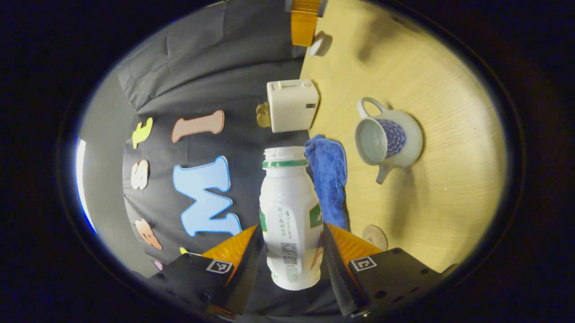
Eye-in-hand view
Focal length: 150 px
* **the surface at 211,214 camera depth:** 51 cm
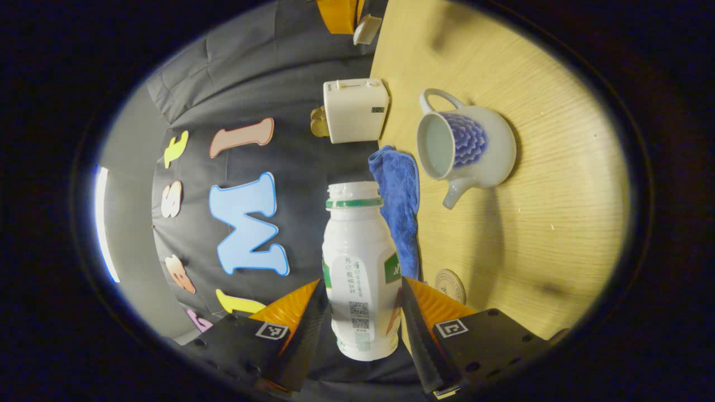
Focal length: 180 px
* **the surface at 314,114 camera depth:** 43 cm
